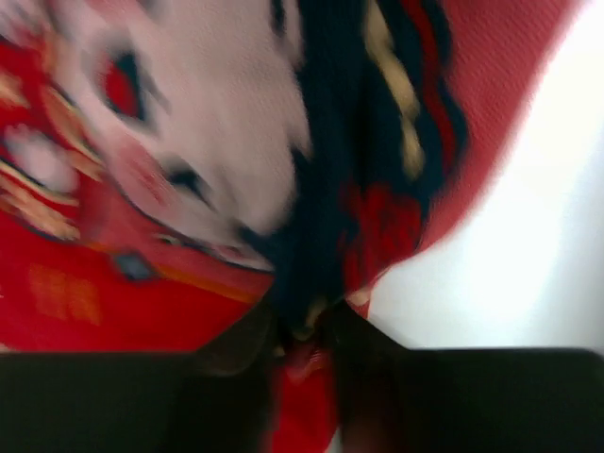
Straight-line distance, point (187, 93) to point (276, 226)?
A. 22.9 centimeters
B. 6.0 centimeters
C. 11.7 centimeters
B
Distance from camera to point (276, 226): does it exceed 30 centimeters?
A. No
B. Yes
A
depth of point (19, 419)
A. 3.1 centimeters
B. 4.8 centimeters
A
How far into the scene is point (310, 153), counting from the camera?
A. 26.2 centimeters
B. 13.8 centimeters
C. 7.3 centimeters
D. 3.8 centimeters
B
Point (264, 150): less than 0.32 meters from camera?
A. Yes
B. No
A
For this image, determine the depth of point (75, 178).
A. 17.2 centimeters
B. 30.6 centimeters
A
